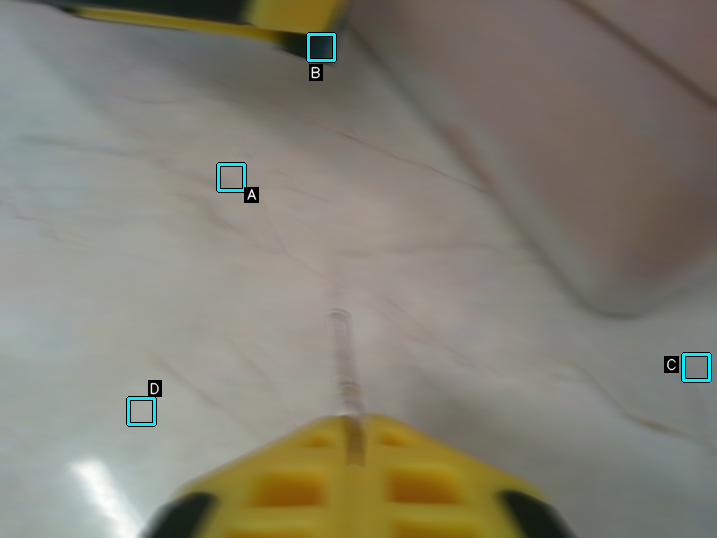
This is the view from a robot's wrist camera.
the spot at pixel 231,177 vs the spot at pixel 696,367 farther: The spot at pixel 231,177.
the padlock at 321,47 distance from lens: 12.7 centimetres.
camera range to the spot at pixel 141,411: 12.9 centimetres.
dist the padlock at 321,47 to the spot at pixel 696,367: 13.0 centimetres.
